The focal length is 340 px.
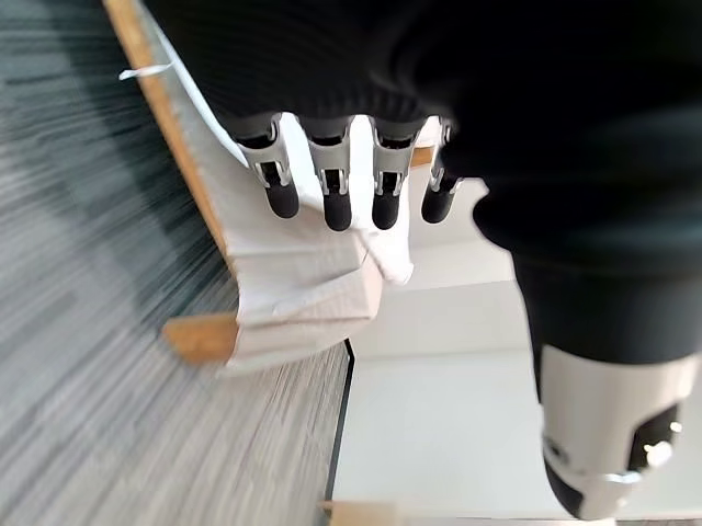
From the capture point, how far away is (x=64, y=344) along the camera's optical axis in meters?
0.666

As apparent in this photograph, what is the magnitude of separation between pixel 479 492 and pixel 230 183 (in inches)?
72.45

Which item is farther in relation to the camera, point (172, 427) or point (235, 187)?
point (172, 427)

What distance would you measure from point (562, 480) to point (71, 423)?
33.67 inches

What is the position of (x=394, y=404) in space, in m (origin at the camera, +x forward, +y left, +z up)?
(2.190, -0.228, -0.778)

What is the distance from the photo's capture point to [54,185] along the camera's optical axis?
686 mm

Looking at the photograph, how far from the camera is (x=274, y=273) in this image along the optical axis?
74.6 centimetres

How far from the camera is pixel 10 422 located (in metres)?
0.566

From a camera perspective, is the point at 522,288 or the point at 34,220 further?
the point at 34,220

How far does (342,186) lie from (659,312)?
13.0 centimetres

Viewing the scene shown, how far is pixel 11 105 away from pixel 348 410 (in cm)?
204.3

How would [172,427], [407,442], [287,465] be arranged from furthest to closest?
[407,442] → [287,465] → [172,427]

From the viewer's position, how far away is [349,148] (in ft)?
0.473

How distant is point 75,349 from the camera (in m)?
0.685

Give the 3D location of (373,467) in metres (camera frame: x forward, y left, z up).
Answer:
(1.907, -0.083, -1.021)

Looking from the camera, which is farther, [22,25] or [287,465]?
[287,465]

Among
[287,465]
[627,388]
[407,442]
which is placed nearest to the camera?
[627,388]

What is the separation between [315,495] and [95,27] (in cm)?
189.4

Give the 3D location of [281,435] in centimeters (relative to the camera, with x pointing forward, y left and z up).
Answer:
(142.7, 31.9, -63.3)

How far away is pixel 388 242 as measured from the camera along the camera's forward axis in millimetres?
736

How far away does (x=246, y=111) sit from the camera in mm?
88

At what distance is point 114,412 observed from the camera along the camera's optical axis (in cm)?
74.9

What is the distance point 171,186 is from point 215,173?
45.2cm
